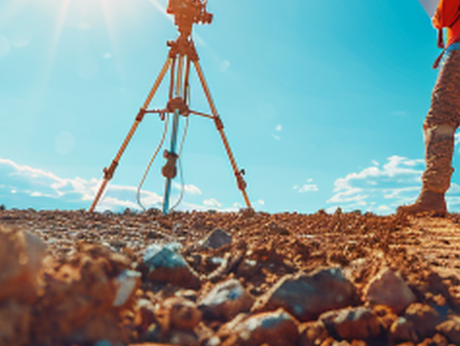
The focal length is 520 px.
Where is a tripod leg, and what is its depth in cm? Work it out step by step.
Position in the image: (129, 135)
Edges: (90, 210), (171, 57)
Apparent span = √((171 - 90)² + (210 - 57)²) = 173 px
True span ≈ 119.1 cm
Depth = focal length × true span / apparent span = 520 × 119.1 / 173 = 358.0 cm
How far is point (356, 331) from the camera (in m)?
1.437
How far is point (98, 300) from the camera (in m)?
1.351
